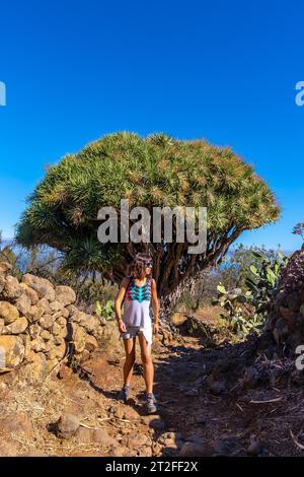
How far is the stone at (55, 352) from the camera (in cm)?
512.9
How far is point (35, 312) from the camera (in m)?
4.711
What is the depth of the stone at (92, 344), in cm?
585.9
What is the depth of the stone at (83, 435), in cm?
366.5
